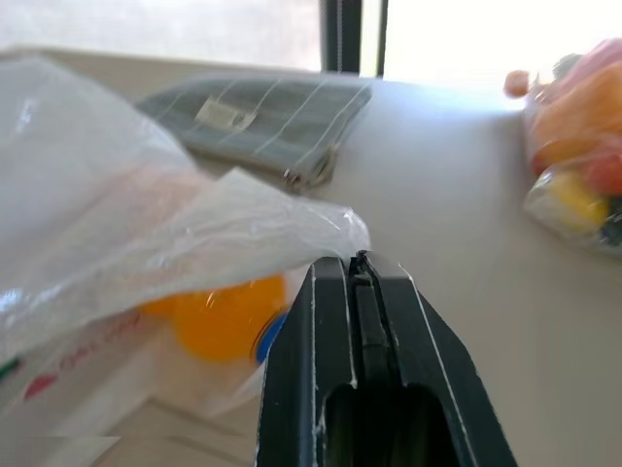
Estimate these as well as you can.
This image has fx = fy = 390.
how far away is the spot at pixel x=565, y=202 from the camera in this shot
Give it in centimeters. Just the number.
22.7
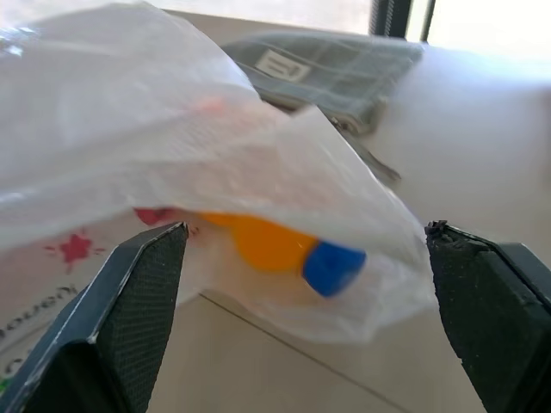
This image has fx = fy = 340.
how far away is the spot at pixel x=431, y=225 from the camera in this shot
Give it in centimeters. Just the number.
9.9
